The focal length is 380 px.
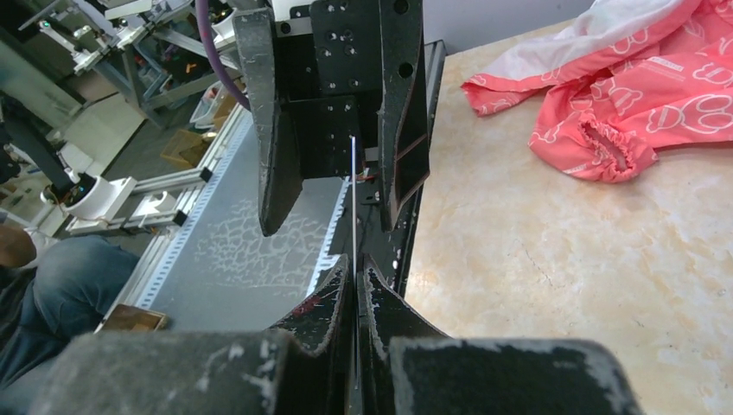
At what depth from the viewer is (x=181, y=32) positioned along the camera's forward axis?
9.653 ft

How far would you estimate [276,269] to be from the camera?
1.865 feet

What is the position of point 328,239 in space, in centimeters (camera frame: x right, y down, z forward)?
(-5.8, 4.4, 55.6)

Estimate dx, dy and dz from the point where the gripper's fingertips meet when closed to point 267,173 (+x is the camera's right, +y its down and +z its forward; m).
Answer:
(-0.042, -0.038, 0.026)

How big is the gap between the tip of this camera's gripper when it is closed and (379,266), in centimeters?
34.7

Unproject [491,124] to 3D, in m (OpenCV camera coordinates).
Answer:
(0.185, -0.127, 0.554)

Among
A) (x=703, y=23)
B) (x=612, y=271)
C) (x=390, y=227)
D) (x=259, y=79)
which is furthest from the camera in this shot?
(x=703, y=23)

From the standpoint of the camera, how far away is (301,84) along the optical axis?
0.219m

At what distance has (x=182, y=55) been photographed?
319.6cm

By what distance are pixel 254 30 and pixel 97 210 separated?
0.909 metres

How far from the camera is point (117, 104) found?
4292 mm

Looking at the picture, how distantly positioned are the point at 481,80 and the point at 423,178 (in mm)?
430

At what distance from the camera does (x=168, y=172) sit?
2.896 meters

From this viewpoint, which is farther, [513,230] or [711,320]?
[513,230]

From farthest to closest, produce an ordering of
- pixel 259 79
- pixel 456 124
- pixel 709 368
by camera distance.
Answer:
1. pixel 456 124
2. pixel 709 368
3. pixel 259 79

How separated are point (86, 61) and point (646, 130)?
3.443 m

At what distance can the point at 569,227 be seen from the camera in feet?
1.336

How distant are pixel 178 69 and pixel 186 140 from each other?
3.507ft

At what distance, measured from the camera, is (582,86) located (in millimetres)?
482

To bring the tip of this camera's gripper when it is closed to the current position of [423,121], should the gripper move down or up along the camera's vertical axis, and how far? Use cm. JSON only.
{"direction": "up", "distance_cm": 7.1}

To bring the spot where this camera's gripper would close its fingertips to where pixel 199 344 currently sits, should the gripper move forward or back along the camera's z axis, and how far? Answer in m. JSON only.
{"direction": "back", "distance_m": 0.116}

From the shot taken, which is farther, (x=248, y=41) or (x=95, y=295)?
(x=95, y=295)

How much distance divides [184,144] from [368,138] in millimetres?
2756

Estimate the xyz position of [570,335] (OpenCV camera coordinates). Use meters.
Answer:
(0.190, 0.116, 0.345)

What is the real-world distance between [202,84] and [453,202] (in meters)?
3.253

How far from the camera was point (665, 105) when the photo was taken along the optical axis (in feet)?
1.265
